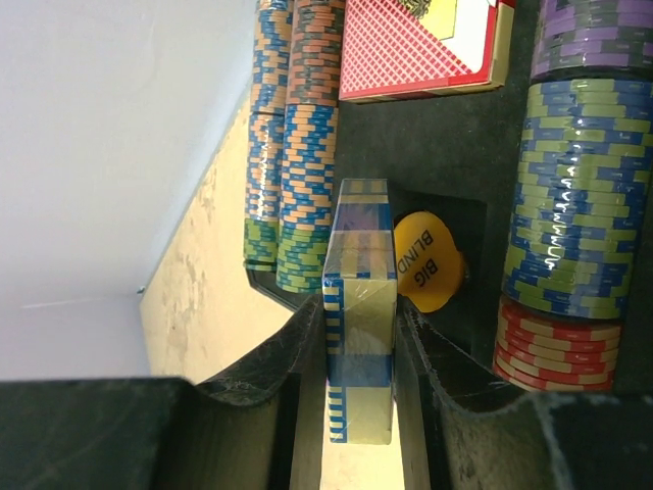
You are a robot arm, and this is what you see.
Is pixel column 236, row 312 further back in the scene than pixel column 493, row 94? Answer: yes
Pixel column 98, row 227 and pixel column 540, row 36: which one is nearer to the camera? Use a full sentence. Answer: Between pixel column 98, row 227 and pixel column 540, row 36, the lens is nearest to pixel column 540, row 36.
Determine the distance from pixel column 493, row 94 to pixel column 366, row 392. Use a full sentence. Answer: Measured point to point, pixel column 493, row 94 and pixel column 366, row 392 are 11.3cm apart.
